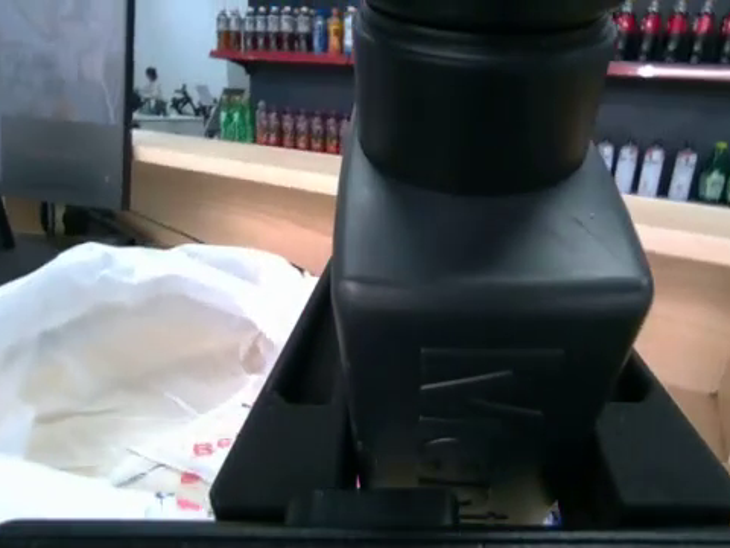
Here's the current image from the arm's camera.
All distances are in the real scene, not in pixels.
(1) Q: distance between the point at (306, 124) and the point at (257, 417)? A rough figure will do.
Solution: Approximately 206 centimetres
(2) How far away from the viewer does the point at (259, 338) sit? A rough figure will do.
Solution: Approximately 51 centimetres
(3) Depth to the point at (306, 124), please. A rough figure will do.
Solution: Approximately 203 centimetres
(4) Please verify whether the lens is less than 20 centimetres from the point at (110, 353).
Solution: No
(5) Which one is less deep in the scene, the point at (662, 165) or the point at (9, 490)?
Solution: The point at (9, 490)
